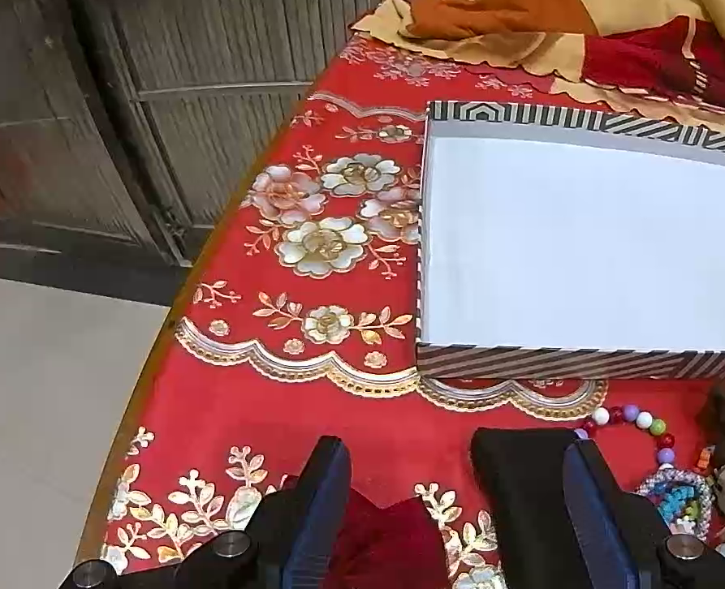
Q: How far does point column 155, row 480 lie from the point of view of this shot?
A: Approximately 24.7 cm.
Q: What is the true 3D distance from point column 84, row 358 to point column 510, row 582?
A: Approximately 146.4 cm.
Q: Which is the far one, point column 531, row 24 or point column 132, row 200?
A: Point column 132, row 200.
